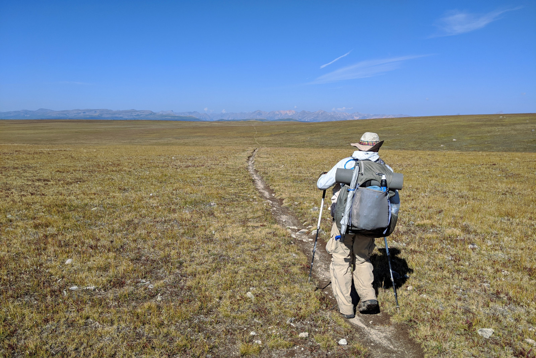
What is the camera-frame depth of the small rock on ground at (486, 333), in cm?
546.1
